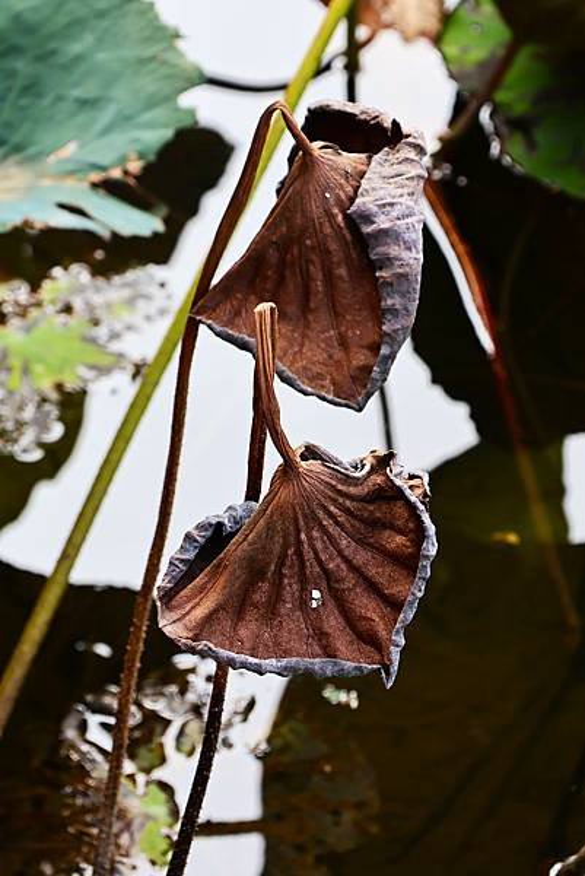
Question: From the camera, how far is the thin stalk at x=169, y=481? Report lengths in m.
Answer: Approx. 1.27 m

